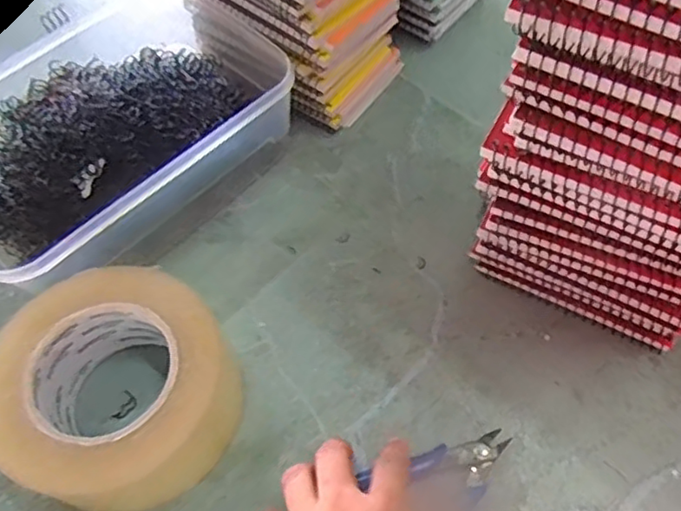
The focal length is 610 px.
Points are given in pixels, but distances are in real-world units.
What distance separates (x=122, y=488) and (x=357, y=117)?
1.026 feet

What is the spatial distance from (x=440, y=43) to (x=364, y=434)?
339 mm

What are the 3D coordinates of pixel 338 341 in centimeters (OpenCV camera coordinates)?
(-0.1, 5.5, 38.8)

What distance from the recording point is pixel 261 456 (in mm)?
352

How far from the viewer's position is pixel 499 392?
35.8 cm

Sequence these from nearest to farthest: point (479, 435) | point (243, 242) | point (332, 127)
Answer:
point (479, 435)
point (243, 242)
point (332, 127)

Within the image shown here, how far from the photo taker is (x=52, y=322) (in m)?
0.364

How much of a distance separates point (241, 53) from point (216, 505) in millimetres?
329

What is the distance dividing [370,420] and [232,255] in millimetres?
156

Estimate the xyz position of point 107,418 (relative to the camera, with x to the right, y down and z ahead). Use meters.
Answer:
(-0.139, 0.099, 0.376)

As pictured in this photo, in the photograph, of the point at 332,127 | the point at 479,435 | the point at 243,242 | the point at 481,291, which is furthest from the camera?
the point at 332,127

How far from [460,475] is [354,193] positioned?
0.705ft

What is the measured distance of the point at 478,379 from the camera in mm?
364

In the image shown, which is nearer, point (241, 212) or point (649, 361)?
point (649, 361)

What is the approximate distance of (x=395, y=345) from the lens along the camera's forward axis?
1.251 ft

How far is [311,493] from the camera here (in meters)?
0.289

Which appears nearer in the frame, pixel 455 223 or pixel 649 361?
pixel 649 361

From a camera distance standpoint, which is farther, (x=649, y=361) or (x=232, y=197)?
(x=232, y=197)

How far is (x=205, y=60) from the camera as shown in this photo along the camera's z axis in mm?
510

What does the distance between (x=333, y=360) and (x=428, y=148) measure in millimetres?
183

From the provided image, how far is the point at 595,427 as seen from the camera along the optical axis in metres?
0.342

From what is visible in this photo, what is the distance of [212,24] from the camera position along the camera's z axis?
0.496m

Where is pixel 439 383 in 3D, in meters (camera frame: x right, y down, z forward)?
(0.061, 0.079, 0.366)
